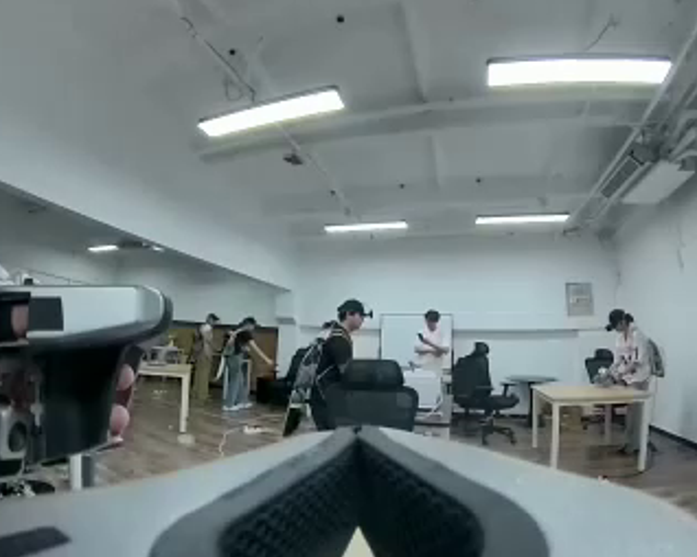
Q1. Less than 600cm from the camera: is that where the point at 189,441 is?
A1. Yes

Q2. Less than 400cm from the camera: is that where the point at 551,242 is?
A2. No

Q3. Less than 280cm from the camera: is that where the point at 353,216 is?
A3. No

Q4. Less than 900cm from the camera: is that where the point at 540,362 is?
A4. Yes

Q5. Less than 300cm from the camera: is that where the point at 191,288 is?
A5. No

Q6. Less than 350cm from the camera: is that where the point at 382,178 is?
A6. No

